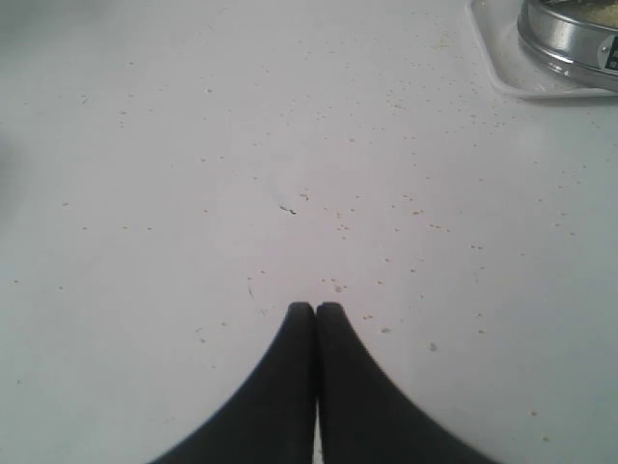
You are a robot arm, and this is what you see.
Which object lies further away from the lens, the spot at pixel <509, 407> or the sieve at pixel <570, 43>? sieve at pixel <570, 43>
Which object lies further away from the lens, the spot at pixel <546, 85> or the spot at pixel <286, 253>? spot at pixel <546, 85>
Which object lies further away from the lens, the spot at pixel <592, 159> or the spot at pixel <37, 304>? spot at pixel <592, 159>
